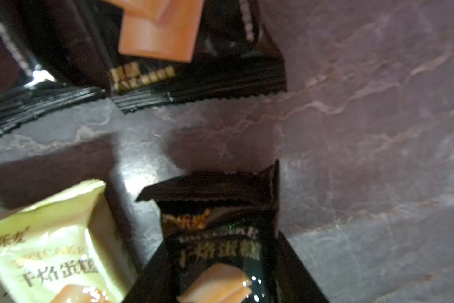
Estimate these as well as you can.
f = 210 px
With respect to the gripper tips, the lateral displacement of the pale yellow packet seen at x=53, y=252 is 6.5 centimeters to the left.
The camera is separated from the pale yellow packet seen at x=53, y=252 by 8.1 centimeters.
